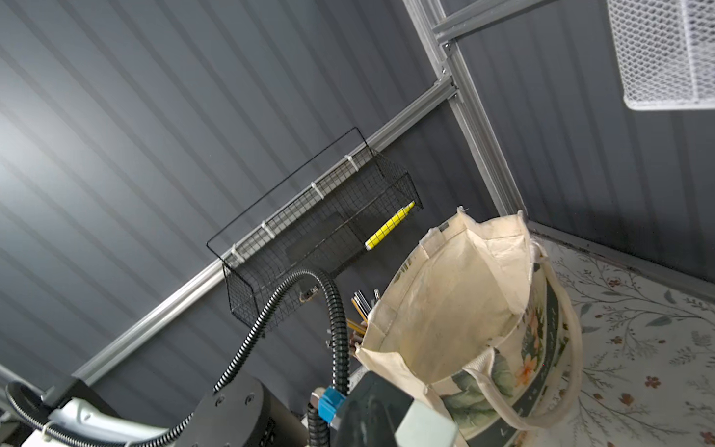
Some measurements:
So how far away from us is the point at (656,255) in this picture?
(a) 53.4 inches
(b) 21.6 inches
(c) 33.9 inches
(b) 21.6 inches
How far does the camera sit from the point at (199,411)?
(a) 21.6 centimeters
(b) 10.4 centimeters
(a) 21.6 centimeters
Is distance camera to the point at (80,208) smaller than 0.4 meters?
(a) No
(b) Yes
(a) No
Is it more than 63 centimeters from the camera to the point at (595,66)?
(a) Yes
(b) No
(b) No
